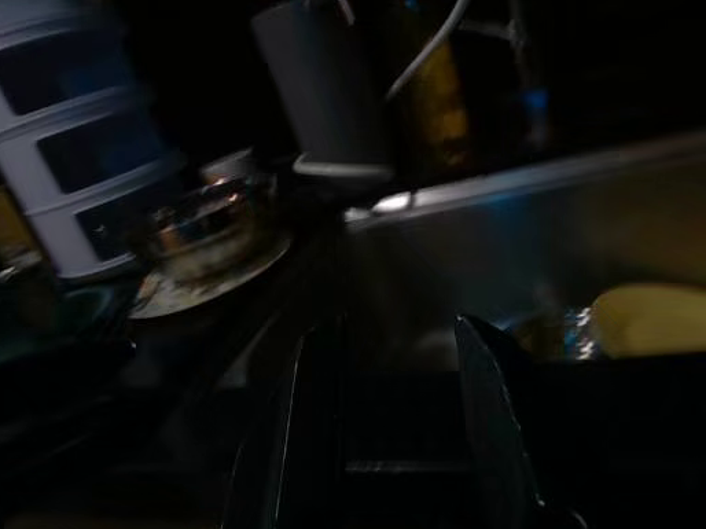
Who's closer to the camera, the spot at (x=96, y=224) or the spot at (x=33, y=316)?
the spot at (x=33, y=316)
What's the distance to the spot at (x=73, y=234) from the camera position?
71.2 cm
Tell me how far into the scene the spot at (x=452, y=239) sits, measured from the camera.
65.6 cm
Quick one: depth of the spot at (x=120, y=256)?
73.6 cm
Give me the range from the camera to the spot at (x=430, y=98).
67.4 cm
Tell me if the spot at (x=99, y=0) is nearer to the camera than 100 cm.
yes
